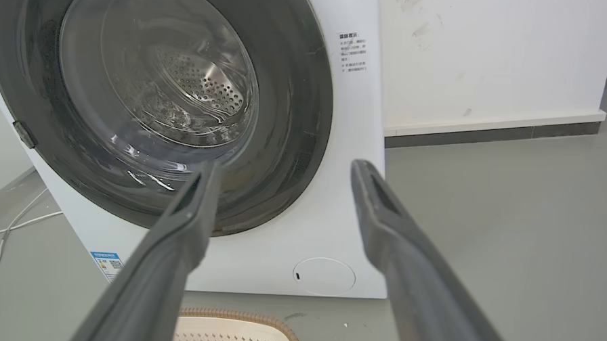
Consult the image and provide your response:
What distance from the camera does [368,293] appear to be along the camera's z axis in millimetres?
658

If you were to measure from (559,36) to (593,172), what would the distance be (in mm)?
372

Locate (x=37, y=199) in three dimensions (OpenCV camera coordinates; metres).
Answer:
(-1.022, 0.115, 1.205)

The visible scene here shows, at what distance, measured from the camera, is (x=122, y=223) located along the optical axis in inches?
24.49

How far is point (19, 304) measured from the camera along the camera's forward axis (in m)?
0.796

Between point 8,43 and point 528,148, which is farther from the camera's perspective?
point 528,148

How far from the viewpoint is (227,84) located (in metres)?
0.496

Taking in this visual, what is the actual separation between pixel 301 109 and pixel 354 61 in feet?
0.282

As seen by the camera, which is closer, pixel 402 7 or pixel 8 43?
pixel 8 43

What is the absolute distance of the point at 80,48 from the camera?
1.512 feet

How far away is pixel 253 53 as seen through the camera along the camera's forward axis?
39.3cm

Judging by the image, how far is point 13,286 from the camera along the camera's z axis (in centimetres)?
85.0

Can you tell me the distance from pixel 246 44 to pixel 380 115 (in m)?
0.192

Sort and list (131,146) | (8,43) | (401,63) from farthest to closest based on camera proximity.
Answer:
(401,63)
(131,146)
(8,43)

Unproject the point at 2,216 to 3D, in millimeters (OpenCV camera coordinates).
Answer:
(-1112, 172, 1143)

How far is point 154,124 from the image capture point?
55.5 centimetres

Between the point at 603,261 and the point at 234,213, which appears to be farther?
the point at 603,261

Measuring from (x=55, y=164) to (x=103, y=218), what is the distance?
0.148 m

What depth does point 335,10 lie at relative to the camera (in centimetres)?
37.2

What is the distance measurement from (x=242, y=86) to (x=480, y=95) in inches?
32.05

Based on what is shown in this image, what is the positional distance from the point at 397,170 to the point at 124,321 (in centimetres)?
102.7

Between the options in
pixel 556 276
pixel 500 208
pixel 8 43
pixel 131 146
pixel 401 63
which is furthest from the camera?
pixel 401 63

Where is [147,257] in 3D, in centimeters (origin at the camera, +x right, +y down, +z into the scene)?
(-3.6, 2.0, 7.6)
